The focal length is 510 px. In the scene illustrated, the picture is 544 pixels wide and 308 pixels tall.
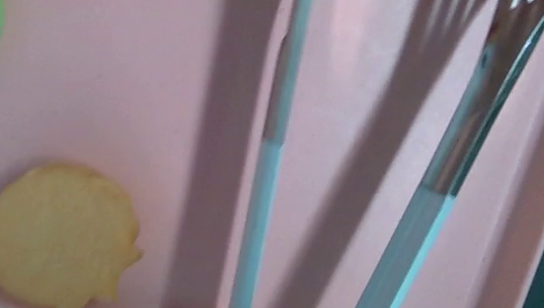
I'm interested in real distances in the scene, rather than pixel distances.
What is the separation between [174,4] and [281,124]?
0.05 meters

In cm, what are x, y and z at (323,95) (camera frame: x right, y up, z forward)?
(1.5, 1.7, 15.0)

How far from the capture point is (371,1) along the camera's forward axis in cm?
14.9

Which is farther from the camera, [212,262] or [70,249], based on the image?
[212,262]

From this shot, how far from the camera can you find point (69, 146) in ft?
0.46

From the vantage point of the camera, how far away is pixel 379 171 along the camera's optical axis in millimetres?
157

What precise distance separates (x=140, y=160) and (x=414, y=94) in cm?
8.4

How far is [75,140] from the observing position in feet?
0.46

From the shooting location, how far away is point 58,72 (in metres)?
0.14

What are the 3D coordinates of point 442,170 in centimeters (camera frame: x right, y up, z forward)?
(4.8, -0.5, 14.8)

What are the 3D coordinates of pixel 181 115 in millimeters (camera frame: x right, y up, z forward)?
(-26, 11, 144)

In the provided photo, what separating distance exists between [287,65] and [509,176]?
0.08 meters

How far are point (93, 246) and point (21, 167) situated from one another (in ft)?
0.11

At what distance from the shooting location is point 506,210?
0.17 meters

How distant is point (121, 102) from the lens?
141mm

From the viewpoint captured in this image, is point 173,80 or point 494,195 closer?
point 173,80

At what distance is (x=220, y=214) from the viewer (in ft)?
0.49

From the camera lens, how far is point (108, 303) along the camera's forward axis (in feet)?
0.48

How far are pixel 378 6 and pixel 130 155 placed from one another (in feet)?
0.28

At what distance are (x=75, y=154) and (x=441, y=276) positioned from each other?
11.8 cm
